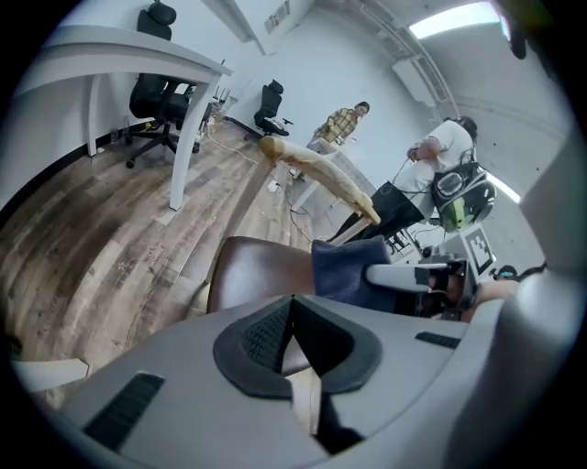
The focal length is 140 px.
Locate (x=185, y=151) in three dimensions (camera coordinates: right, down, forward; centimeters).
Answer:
(-45.5, -34.3, 46.3)

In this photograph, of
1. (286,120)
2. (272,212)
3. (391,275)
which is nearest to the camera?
(391,275)

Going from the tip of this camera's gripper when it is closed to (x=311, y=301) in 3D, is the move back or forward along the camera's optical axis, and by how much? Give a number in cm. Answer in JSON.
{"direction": "back", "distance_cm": 1.9}

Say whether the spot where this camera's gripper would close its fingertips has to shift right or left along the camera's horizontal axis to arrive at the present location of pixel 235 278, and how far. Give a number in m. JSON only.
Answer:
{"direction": "left", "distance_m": 0.131}

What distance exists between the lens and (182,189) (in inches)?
23.95

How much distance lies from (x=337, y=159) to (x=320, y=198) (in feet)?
4.14

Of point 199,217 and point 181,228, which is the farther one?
point 199,217

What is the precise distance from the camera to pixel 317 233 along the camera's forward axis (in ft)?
4.97

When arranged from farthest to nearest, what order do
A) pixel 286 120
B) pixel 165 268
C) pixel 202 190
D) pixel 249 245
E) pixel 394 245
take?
pixel 394 245 → pixel 286 120 → pixel 202 190 → pixel 165 268 → pixel 249 245

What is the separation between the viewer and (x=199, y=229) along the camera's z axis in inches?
27.96

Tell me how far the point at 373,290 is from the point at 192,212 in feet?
3.06

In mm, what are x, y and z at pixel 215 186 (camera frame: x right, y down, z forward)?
(-597, -349, 981)

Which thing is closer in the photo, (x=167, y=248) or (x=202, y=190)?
(x=167, y=248)

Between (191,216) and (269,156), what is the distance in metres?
0.76

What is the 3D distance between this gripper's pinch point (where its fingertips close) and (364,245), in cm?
10.2

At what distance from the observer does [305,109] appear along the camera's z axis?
6.885ft

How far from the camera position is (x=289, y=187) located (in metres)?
1.80

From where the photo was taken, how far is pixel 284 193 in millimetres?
1609

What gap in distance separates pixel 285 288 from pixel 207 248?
55.1 centimetres

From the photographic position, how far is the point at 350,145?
129.5 cm

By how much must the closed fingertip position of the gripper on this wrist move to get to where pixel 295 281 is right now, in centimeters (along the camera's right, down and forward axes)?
(0.5, 9.3, 27.2)

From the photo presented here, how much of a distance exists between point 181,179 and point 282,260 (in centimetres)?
63.6

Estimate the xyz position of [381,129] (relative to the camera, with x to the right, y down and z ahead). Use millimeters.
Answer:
(1815, -2051, 2134)

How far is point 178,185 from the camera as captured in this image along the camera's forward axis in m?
0.57

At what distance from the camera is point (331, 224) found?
6.295ft

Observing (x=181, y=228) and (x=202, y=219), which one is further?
(x=202, y=219)

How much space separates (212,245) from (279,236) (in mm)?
517
